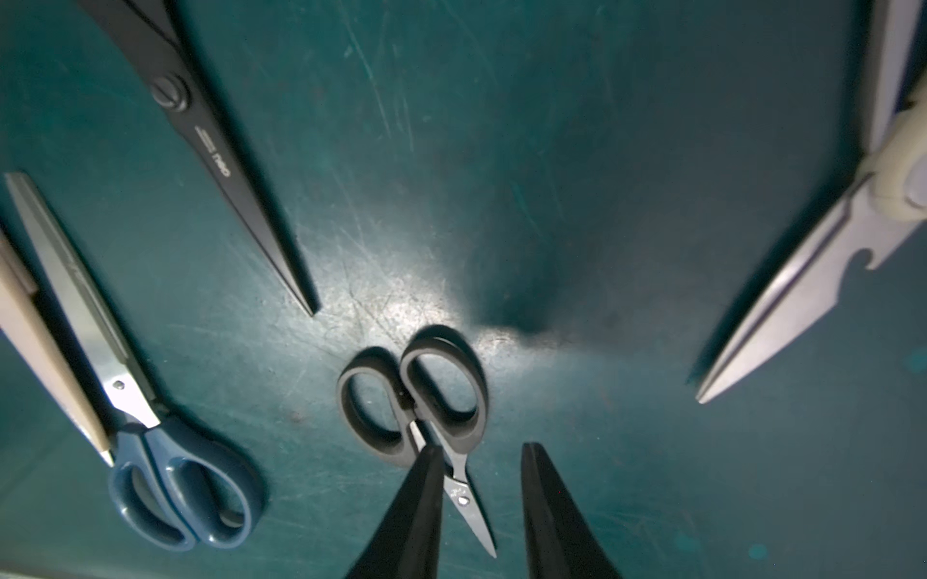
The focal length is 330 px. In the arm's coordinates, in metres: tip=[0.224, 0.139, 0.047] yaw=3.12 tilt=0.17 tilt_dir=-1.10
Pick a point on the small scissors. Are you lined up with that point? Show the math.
Small scissors: at (413, 394)
Going straight down, the gripper lands at: (473, 394)
Gap right in the image ≈ -0.024 m
Gap up in the image ≈ -0.001 m
Image right, in the arm's axes = (cos(yaw), sin(yaw)) = (cos(3.12), sin(3.12)) = (-1.000, 0.022)
Image up, in the arm's axes = (-sin(yaw), cos(yaw)) = (-0.022, -1.000)
Move = gap right × image right + gap up × image up = -0.024 × (-1.000, 0.022) + (-0.001) × (-0.022, -1.000) = (0.024, 0.000) m
Goal = tip + move = (0.224, 0.139) + (0.024, 0.000) = (0.248, 0.139) m
Distance to move = √(0.024² + 0.000²) = 0.024 m
Lined up (within 0.02 m)? 0.024 ≥ 0.02, so no
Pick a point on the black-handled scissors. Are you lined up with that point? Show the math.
Black-handled scissors: at (136, 22)
Going straight down, the gripper lands at: (473, 394)
Gap right in the image ≈ -0.100 m
Gap up in the image ≈ 0.117 m
Image right, in the arm's axes = (cos(yaw), sin(yaw)) = (cos(3.12), sin(3.12)) = (-1.000, 0.022)
Image up, in the arm's axes = (-sin(yaw), cos(yaw)) = (-0.022, -1.000)
Move = gap right × image right + gap up × image up = -0.100 × (-1.000, 0.022) + 0.117 × (-0.022, -1.000) = (0.097, -0.119) m
Goal = tip + move = (0.224, 0.139) + (0.097, -0.119) = (0.321, 0.020) m
Distance to move = √(0.097² + (-0.119)²) = 0.154 m
Lined up (within 0.02 m)? 0.154 ≥ 0.02, so no
